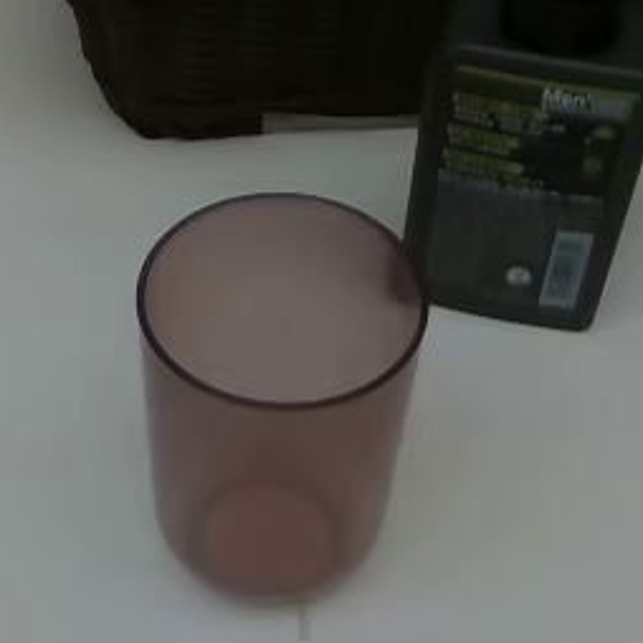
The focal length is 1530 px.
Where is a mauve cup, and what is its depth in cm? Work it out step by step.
Location: (282, 305)
Edges: (282, 196), (282, 601)
Apparent size = 601 − 196 = 405 px
Actual size ≈ 10.8 cm
Distance from the camera = focal length × actual size ÷ apparent size = 1530 × 10.8 ÷ 405 = 40.8 cm
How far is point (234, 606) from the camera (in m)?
0.42
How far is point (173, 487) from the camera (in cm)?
38.9
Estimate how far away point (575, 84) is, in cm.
40.8
